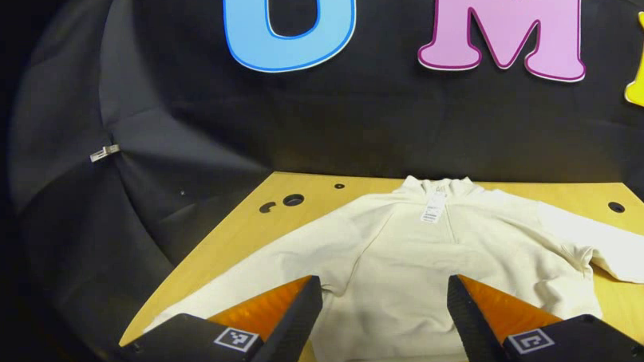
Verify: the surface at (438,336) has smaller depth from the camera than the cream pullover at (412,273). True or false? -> true
